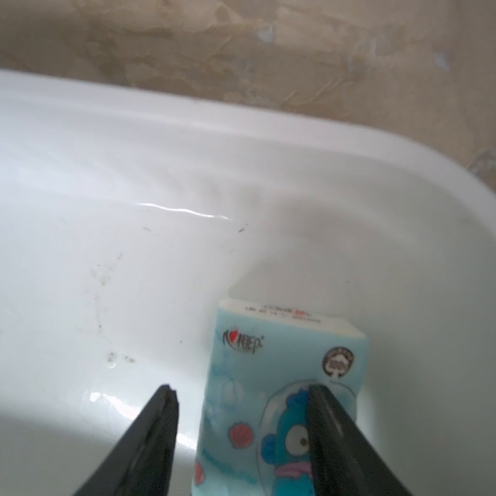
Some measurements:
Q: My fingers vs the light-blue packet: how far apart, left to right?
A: right: 1.2 centimetres
